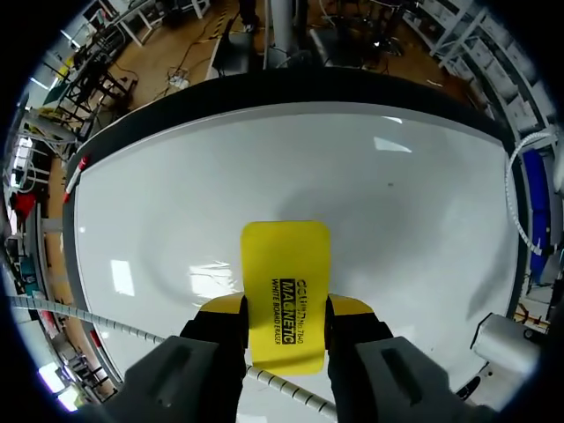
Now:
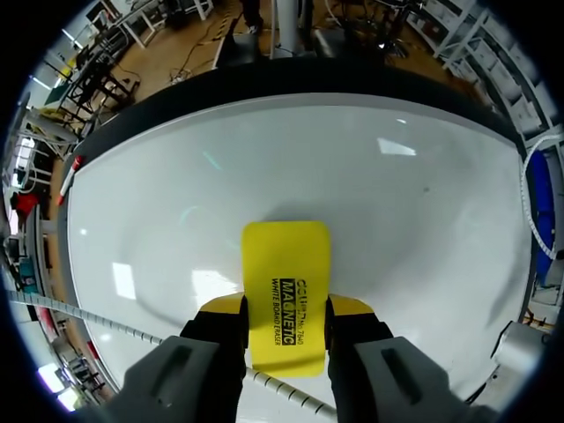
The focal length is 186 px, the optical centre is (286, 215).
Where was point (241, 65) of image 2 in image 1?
[240, 74]
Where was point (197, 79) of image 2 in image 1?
[199, 87]
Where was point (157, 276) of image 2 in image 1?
[161, 274]
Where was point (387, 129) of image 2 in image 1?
[381, 133]
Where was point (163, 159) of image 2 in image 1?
[168, 163]
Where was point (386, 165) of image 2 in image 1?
[378, 167]
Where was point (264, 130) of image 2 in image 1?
[264, 137]
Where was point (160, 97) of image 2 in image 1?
[164, 103]
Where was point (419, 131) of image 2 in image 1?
[410, 135]
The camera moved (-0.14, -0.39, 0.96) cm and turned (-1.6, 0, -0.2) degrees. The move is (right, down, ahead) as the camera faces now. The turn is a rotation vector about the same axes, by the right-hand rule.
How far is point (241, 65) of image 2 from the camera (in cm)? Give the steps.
Same point in image 1: (240, 74)
Lens distortion: too large to triangulate
Estimated depth ≈ 14.3 cm
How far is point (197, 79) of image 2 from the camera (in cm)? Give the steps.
Same point in image 1: (199, 87)
Lens distortion: too large to triangulate
Estimated depth ≈ 14.5 cm
